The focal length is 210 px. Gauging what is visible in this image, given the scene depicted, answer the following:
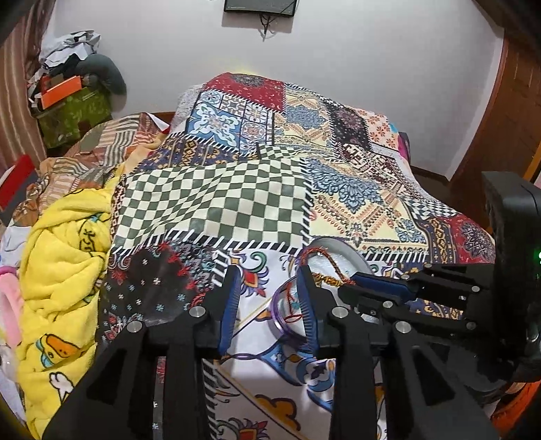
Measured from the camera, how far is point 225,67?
1.07 metres

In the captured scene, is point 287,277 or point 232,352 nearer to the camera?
point 232,352

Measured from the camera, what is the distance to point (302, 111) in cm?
58.8

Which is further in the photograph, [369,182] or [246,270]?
[369,182]

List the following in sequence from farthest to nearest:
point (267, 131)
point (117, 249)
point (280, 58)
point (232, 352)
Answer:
point (280, 58), point (267, 131), point (117, 249), point (232, 352)

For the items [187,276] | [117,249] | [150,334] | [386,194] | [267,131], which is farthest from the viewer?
[267,131]

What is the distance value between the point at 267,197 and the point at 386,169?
1.568 ft

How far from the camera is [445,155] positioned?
152.0cm

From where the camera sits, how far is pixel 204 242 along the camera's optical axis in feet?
0.64

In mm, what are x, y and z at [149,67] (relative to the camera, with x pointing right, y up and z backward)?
(-803, 1007, -972)

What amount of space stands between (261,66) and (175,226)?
1314mm

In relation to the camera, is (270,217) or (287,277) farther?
(270,217)

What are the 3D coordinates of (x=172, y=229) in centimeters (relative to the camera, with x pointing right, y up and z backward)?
(-9.3, -0.9, -18.8)

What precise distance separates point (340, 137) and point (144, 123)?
75.1 cm

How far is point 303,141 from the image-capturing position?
0.52 metres

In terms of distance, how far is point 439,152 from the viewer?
1.50 m

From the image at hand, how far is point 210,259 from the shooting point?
19.2 centimetres

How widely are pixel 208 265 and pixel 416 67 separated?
177.7 centimetres

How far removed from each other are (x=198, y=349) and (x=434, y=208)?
530mm

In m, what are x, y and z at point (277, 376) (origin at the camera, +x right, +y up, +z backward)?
(0.006, -0.117, -0.129)

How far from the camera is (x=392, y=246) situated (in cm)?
22.2

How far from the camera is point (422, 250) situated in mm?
225

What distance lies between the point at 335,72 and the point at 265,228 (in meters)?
1.38
